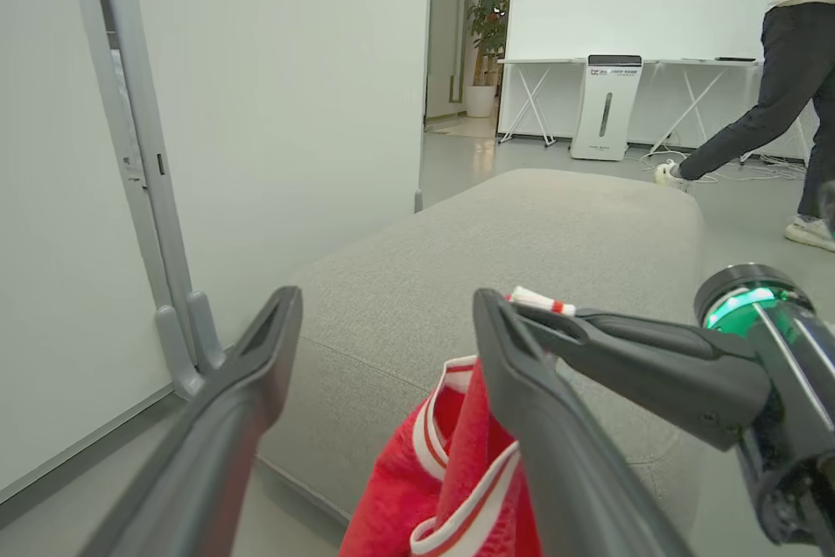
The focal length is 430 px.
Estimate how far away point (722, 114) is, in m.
2.87
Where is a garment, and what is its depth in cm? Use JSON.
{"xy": [441, 547], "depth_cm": 11.9}
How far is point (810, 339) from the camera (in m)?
0.12
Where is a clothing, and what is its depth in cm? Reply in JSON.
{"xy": [815, 67], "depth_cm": 147.8}
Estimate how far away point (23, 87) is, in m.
0.52
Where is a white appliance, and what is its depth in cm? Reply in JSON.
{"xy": [613, 72], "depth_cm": 286.9}
